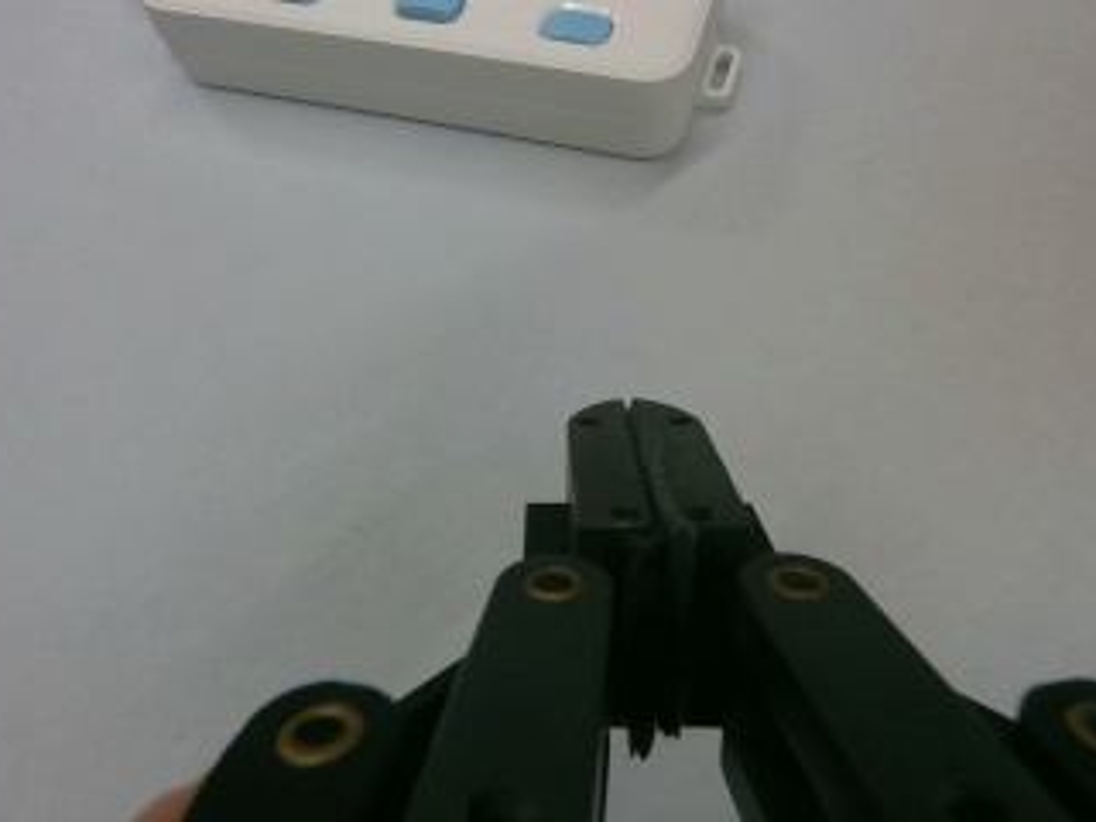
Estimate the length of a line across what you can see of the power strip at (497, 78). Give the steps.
Physical size ≈ 16.9 cm
Edges: (193, 78), (734, 78)
Size in the image = 734 - 193 = 541 px
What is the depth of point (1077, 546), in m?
0.163
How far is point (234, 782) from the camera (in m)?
0.052
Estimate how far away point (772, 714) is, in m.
0.065
